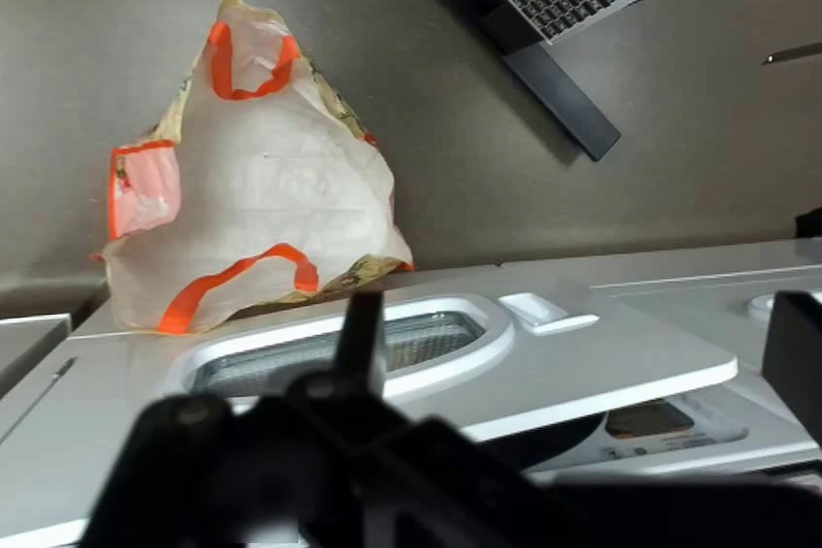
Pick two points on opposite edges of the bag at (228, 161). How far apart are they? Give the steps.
Physical size ≈ 32.8 cm
Edge pixels: (199, 57), (269, 302)
Size in pixels = √((269 - 199)² + (302 - 57)²) = 255 px
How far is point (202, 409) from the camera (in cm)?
10.7
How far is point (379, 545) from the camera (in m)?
0.097
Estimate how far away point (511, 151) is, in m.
1.375
